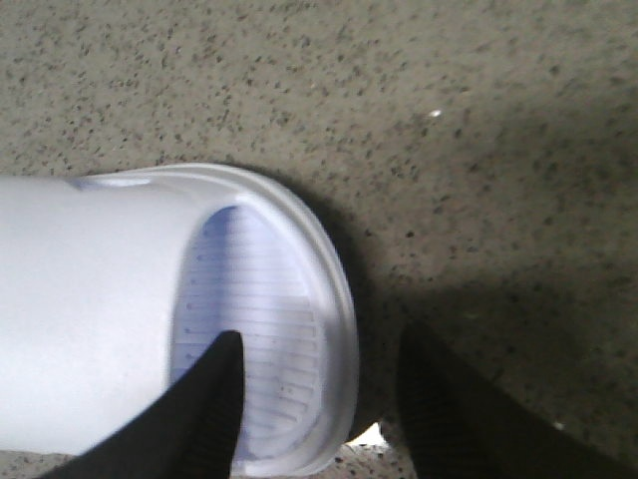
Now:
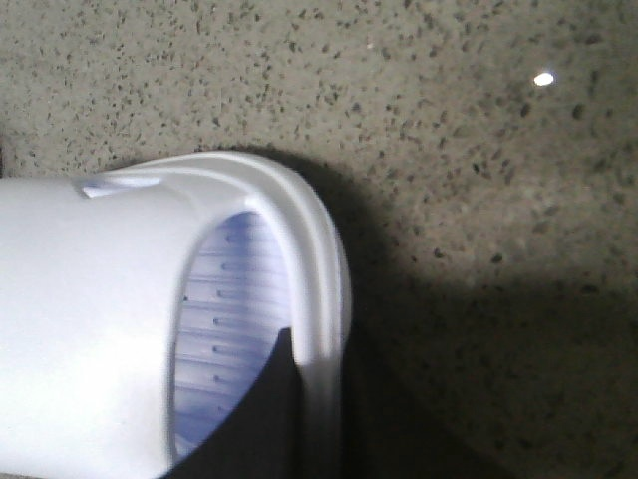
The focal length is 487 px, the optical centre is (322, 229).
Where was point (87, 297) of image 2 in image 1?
[84, 263]
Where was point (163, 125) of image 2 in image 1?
[125, 140]
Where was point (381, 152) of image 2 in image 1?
[322, 161]
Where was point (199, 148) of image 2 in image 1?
[161, 158]
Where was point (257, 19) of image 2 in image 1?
[219, 60]
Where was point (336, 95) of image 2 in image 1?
[286, 119]
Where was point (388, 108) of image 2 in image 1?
[327, 129]
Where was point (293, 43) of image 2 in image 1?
[250, 80]
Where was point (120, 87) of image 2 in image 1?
[79, 107]
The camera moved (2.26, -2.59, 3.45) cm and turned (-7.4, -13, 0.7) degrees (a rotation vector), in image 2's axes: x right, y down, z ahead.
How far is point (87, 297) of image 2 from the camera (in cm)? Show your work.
Same point in image 1: (84, 263)
Lens distortion: small
Without the rotation = (84, 263) rotated by (7.4, 13, -0.7) degrees = (209, 202)
Shift in x = 209 - 87 = 122 px
Pixels from centre = 209 - 322 = -113 px
Depth = (focal length * move right - pixels from centre * move ahead) / shift = (487 * 2.26 - (-113) * 3.45) / 122 = (1100.62 - (-389.85)) / 122 = 1490.47 / 122 = 12.2 cm
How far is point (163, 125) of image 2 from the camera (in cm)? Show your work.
Same point in image 1: (125, 140)
Lens distortion: small
Without the rotation = (125, 140) rotated by (7.4, 13, -0.7) degrees = (239, 82)
Shift in x = 239 - 163 = 76 px
Pixels from centre = 239 - 322 = -83 px
Depth = (focal length * move right - pixels from centre * move ahead) / shift = (487 * 2.26 - (-83) * 3.45) / 76 = (1100.62 - (-286.35)) / 76 = 1386.97 / 76 = 18.2 cm
